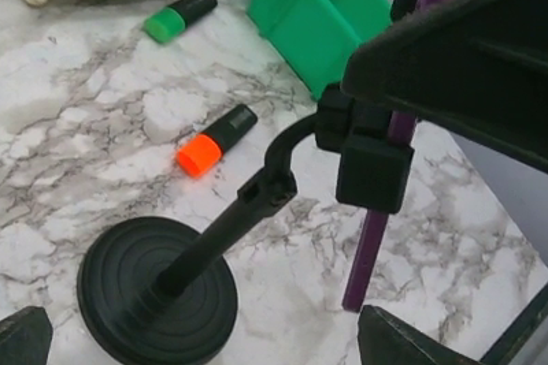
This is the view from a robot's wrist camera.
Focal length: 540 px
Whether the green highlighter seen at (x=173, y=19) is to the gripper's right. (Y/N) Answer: N
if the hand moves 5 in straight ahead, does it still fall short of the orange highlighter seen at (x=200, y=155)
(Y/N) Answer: Y
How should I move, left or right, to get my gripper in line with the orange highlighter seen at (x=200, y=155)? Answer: left
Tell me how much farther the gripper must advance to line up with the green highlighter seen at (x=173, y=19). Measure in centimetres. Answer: 39.2
